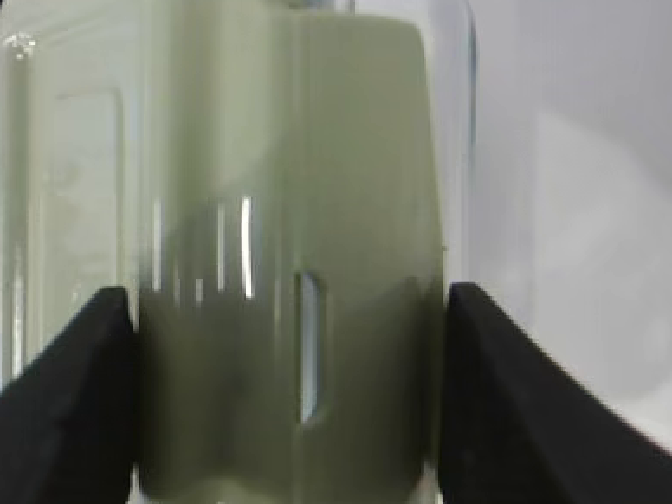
What's the camera's distance to the spot at pixel (x=331, y=323)? A rough figure will do.

10 cm

distance from camera to the spot at pixel (x=109, y=445)? A rough figure will do.

10 cm

Please report the distance between the lens and the spot at pixel (x=373, y=177). A rough figure will do.

10 cm

Give me the range from the camera to the spot at pixel (x=366, y=44). A rough figure will do.

10 cm

Camera-wise, the spot at pixel (x=497, y=120) or the spot at pixel (x=191, y=158), which is closer?

the spot at pixel (x=191, y=158)

the depth at the spot at pixel (x=361, y=331)? A rough figure will do.

10 cm

